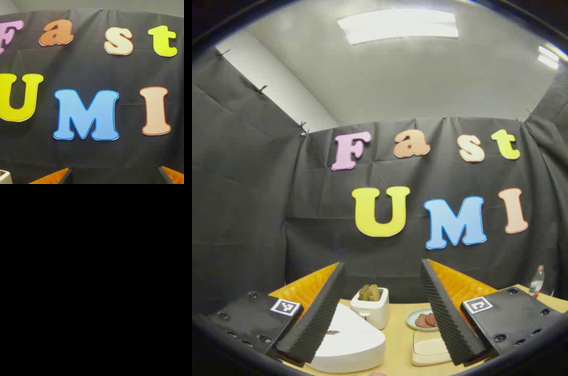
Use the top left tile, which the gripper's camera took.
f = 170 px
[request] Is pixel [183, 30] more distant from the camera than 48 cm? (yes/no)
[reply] yes
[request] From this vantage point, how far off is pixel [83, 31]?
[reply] 103.9 cm
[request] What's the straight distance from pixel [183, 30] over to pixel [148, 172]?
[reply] 112.1 cm
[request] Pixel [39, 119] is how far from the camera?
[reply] 89.3 cm
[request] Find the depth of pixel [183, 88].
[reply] 89.5 cm
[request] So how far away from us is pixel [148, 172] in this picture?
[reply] 79.4 cm
